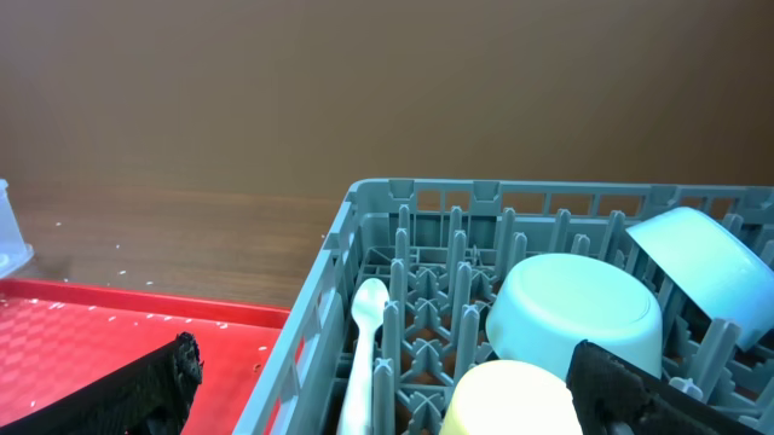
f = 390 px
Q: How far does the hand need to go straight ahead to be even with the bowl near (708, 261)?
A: About 6.5 inches.
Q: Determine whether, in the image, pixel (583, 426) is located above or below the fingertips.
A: Below.
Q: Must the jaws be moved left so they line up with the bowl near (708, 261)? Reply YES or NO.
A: NO.
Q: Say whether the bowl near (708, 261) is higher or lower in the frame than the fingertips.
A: Higher.
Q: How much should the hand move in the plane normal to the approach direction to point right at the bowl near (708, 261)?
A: Right 8.9 inches / down 2.8 inches.
